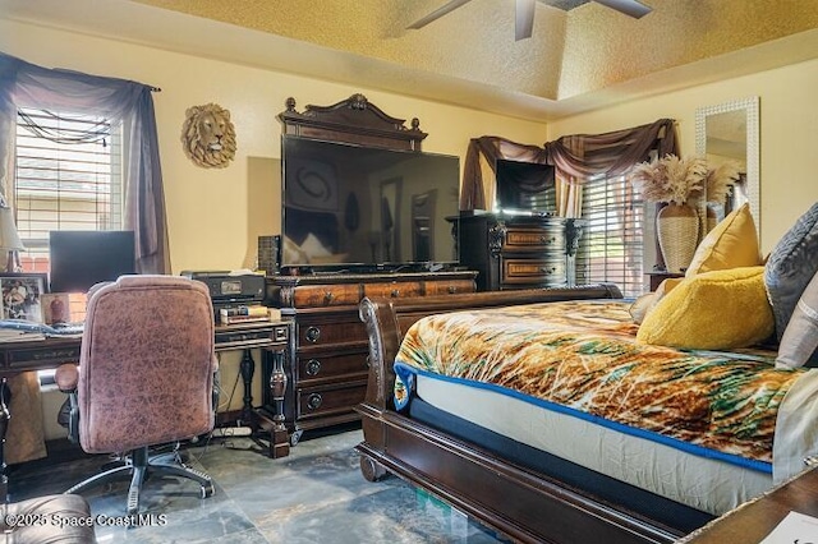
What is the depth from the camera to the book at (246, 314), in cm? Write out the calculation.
Edges: (219, 316), (281, 312)
True span across the line of sight ≈ 36.0 cm
Span in the image = sqrt((281 - 219)^2 + (316 - 312)^2) = 62 px
Focal length ≈ 550 px
Depth = focal length * true span / span in the image = 550 * 36.0 / 62 = 319.4 cm
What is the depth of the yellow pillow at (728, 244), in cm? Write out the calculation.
Edges: (684, 273), (762, 259)
True span across the line of sight ≈ 26.7 cm
Span in the image = sqrt((762 - 684)^2 + (273 - 259)^2) = 79 px
Depth = focal length * true span / span in the image = 550 * 26.7 / 79 = 185.9 cm
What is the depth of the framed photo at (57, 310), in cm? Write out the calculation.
Edges: (53, 292), (53, 324)
True span across the line of sight ≈ 16.8 cm
Span in the image = 324 - 292 = 32 px
Depth = focal length * true span / span in the image = 550 * 16.8 / 32 = 288.8 cm
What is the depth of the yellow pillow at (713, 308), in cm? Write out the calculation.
Edges: (637, 332), (773, 314)
True span across the line of sight ≈ 38.1 cm
Span in the image = sqrt((773 - 637)^2 + (332 - 314)^2) = 137 px
Depth = focal length * true span / span in the image = 550 * 38.1 / 137 = 153.0 cm
